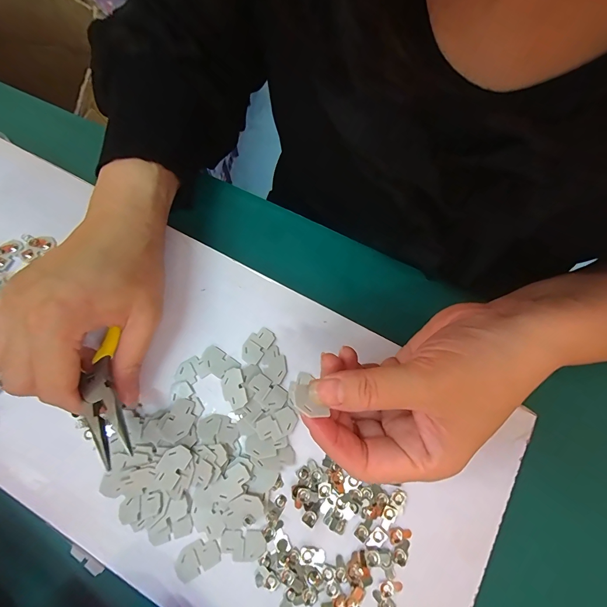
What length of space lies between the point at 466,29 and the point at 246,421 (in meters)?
0.239

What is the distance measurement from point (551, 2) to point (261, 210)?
20.5 cm

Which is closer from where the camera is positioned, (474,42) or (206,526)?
(474,42)

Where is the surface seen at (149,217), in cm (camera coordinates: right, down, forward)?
(-10.2, -5.6, 21.9)

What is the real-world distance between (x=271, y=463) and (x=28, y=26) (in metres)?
0.991

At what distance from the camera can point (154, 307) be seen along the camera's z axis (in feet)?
0.698

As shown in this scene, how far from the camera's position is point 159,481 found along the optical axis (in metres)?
0.205

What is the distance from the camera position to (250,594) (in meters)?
0.192

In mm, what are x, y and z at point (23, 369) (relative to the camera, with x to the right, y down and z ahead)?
(-154, 36, 183)

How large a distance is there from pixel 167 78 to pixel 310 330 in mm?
216

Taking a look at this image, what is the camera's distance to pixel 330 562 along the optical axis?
197 millimetres

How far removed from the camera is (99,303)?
186mm

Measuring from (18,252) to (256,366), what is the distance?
0.208 meters

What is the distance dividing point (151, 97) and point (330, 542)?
334mm

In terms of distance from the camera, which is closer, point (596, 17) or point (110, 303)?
point (596, 17)

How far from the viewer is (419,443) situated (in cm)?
16.3

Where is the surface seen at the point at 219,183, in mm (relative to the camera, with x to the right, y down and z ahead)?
(-72, -103, 284)

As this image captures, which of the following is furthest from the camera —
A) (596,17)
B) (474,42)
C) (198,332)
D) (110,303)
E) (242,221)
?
(242,221)

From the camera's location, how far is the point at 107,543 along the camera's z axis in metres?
0.201

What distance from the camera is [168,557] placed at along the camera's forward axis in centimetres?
19.9

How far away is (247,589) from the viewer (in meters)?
0.192

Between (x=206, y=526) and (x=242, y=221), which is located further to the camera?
(x=242, y=221)

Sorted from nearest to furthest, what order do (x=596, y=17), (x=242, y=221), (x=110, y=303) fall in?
1. (x=596, y=17)
2. (x=110, y=303)
3. (x=242, y=221)
